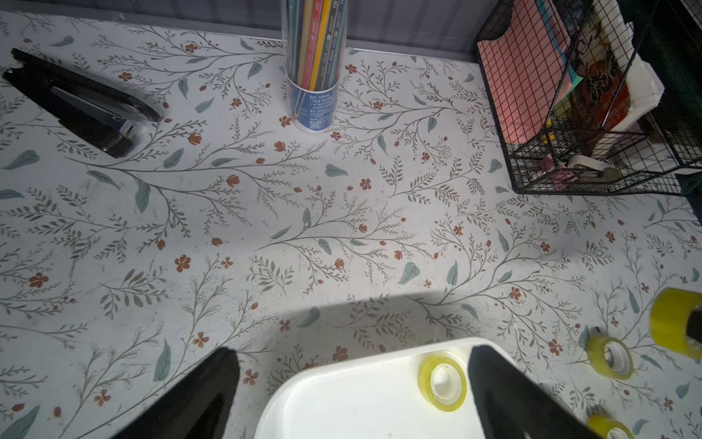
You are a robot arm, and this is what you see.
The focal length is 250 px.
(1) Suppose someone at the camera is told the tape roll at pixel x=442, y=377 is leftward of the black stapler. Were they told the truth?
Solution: No
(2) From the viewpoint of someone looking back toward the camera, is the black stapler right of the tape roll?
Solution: Yes
